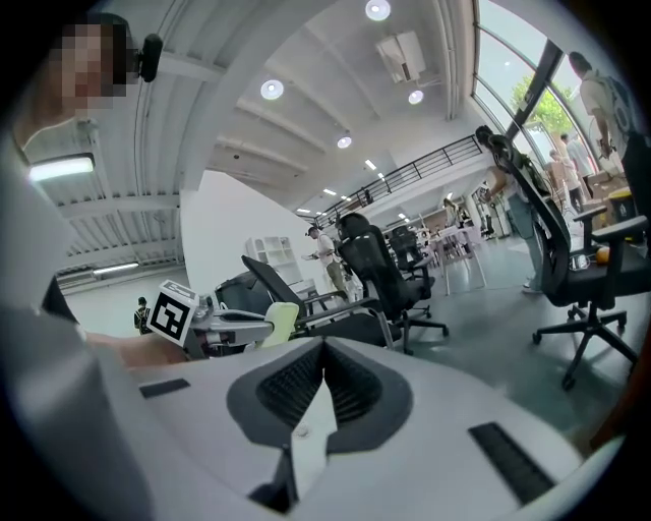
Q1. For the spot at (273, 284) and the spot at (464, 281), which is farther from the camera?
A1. the spot at (464, 281)

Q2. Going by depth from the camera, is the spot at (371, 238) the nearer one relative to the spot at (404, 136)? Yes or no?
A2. Yes.

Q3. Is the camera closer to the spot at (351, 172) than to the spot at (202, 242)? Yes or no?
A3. No.

